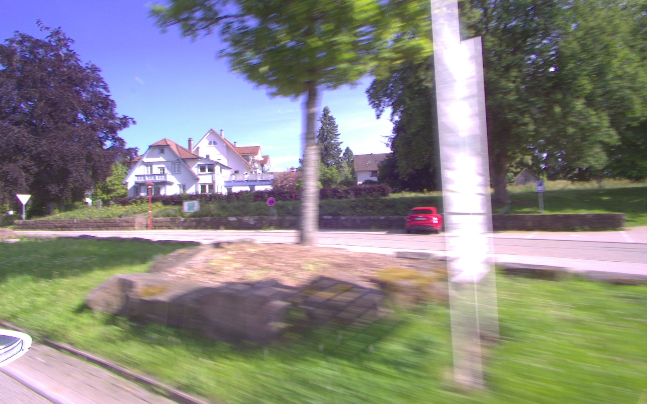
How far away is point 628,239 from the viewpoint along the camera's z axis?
1400 cm

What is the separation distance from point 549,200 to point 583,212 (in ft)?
13.6

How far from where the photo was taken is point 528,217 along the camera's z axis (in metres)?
19.3

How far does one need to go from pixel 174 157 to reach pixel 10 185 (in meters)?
19.4

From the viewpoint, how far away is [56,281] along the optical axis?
5402 millimetres

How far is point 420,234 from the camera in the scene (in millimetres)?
18036

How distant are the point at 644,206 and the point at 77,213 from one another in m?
40.8

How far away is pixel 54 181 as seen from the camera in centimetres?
2847

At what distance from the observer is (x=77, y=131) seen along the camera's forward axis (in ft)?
95.7

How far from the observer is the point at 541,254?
32.7 feet

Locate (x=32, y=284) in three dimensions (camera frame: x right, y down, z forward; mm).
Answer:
(-4701, 1183, 5333)

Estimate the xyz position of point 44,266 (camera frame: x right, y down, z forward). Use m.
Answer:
(-5.59, 1.12, 6.62)

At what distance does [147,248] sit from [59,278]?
236cm

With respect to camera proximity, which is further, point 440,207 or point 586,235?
point 440,207

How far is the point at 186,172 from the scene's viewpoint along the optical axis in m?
44.3

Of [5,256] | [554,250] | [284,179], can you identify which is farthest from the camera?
[284,179]

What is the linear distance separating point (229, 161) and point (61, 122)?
108 feet

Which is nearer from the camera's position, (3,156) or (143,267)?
(143,267)

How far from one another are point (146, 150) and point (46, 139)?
16.3 m

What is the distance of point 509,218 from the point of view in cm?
1985

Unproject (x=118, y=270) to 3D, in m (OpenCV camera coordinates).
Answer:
(-3.65, 1.06, 5.88)

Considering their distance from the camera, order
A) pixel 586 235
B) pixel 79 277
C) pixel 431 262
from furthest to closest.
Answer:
pixel 586 235 → pixel 79 277 → pixel 431 262

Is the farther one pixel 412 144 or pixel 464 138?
pixel 412 144
